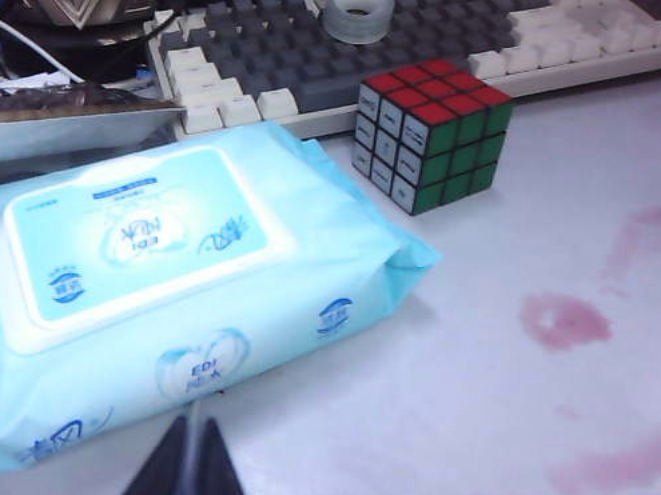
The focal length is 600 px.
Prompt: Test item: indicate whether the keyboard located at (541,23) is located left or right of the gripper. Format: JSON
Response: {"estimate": "right"}

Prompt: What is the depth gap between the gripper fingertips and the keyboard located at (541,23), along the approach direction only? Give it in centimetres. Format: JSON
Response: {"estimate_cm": 34.7}

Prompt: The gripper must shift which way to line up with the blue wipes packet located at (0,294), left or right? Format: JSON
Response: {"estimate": "left"}

